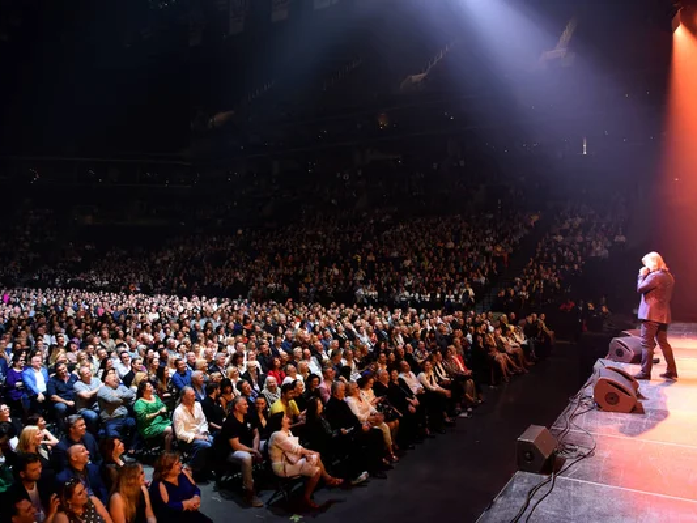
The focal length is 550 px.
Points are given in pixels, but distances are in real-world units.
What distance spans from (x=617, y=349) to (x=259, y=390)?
4.65 metres

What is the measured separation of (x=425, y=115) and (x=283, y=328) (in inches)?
771

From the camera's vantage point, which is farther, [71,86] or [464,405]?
[71,86]

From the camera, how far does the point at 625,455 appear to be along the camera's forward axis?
3885mm

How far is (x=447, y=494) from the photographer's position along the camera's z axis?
16.7 feet

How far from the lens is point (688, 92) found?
11001 millimetres

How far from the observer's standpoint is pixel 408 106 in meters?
28.4

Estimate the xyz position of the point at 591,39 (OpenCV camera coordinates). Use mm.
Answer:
(9183, -8364, 20541)

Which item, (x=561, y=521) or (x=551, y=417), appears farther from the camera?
(x=551, y=417)

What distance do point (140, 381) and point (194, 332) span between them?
4748mm

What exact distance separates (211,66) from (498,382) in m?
28.1

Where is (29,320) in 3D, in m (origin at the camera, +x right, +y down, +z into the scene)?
(-6.82, 1.27, 11.95)

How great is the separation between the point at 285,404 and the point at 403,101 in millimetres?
25147

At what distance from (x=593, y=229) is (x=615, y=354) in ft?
37.6

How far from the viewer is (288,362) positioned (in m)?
7.95

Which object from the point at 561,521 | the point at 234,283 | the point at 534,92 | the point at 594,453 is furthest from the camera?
the point at 534,92

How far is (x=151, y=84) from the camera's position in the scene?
1295 inches

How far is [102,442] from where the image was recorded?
13.6 feet

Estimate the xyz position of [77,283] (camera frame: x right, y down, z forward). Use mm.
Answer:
(-11644, 931, 23989)

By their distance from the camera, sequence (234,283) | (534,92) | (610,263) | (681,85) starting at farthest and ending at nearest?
(534,92) > (234,283) > (610,263) > (681,85)

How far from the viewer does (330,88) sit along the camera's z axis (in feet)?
107

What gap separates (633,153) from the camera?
72.4 ft
